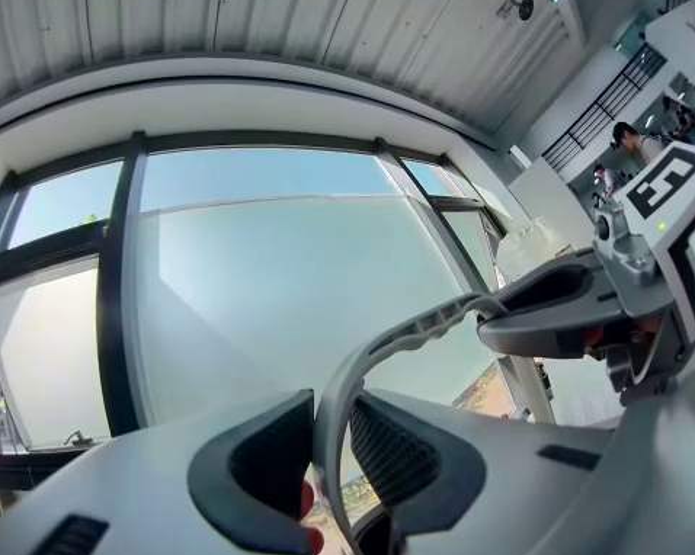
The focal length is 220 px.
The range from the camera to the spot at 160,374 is 51.9 cm.
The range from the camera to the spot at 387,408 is 7.9 cm.
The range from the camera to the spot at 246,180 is 101.1 cm.
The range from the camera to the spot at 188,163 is 91.6 cm.
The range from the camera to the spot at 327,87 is 116.5 cm.
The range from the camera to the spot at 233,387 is 60.4 cm.
